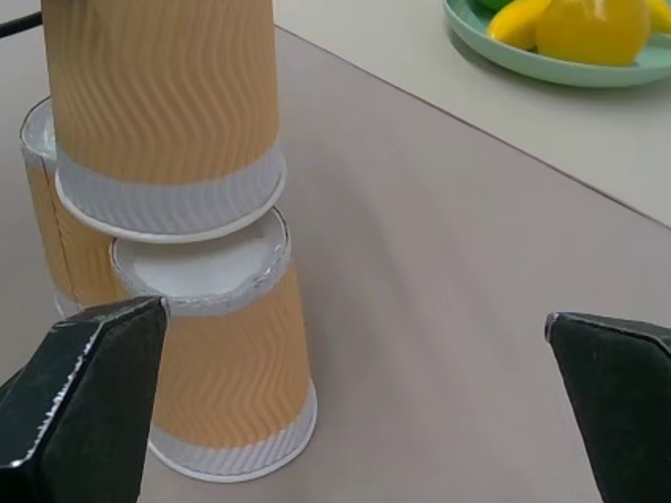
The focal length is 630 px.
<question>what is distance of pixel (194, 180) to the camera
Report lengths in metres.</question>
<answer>0.164</answer>
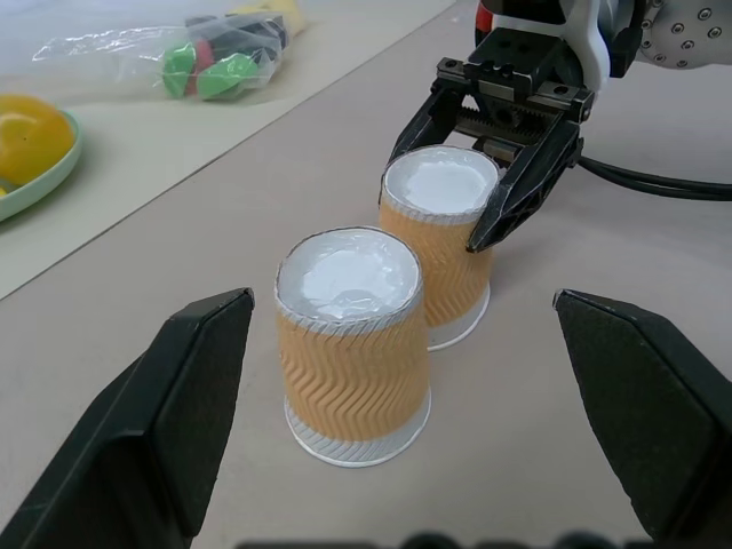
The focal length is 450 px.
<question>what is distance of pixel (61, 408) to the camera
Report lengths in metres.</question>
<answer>0.216</answer>
